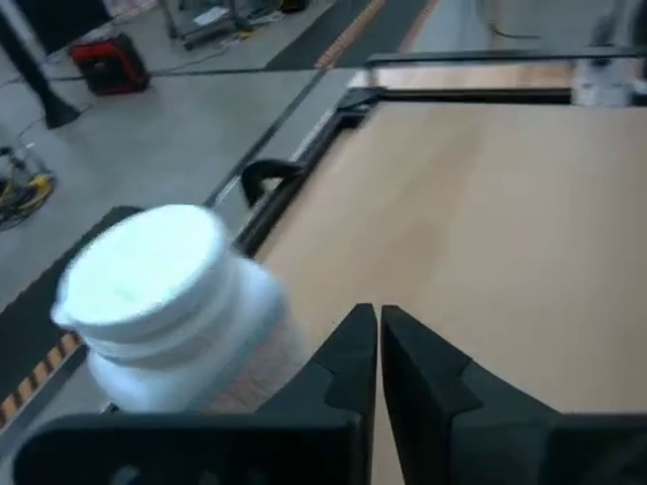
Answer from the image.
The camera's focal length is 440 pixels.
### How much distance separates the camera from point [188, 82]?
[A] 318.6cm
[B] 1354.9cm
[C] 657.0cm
A

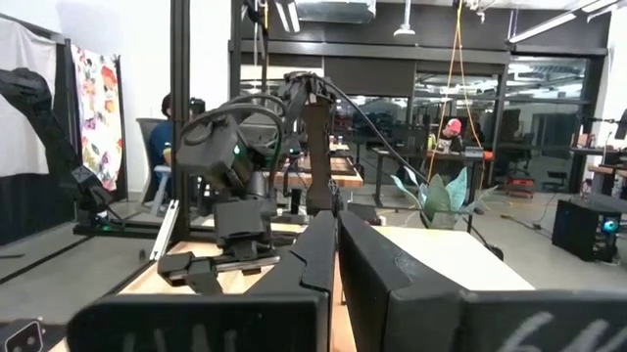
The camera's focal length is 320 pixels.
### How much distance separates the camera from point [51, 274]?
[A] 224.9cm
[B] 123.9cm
A

